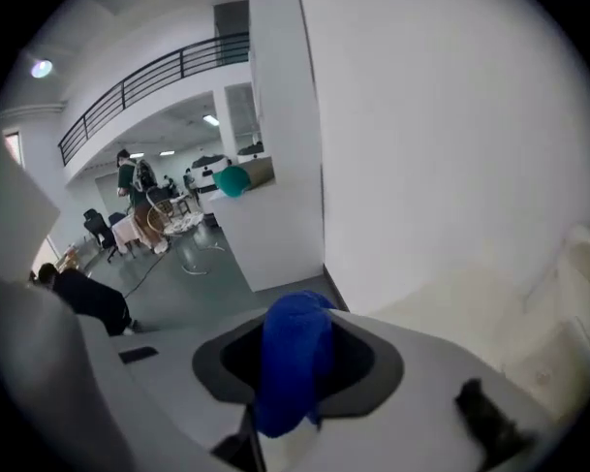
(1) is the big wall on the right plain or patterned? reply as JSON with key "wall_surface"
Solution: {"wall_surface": "plain"}
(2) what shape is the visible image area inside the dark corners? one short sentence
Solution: It's roughly circular, cut off by the frame edges.
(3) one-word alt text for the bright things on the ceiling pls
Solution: Lights
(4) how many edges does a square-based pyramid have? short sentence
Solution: A square-based pyramid has eight edges.
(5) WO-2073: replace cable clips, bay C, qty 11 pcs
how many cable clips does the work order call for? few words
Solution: 11 pcs
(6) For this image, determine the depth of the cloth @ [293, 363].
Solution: Judging by eye, the cloth @ [293, 363] is 0.061m from the camera.
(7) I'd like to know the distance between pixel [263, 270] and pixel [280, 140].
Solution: The distance from pixel [263, 270] to pixel [280, 140] is 0.794m.
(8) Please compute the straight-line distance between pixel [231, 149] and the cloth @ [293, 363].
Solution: The real-world distance between pixel [231, 149] and the cloth @ [293, 363] is approximately 3.044m.
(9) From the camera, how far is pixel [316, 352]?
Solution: The depth of pixel [316, 352] is 0.067m.
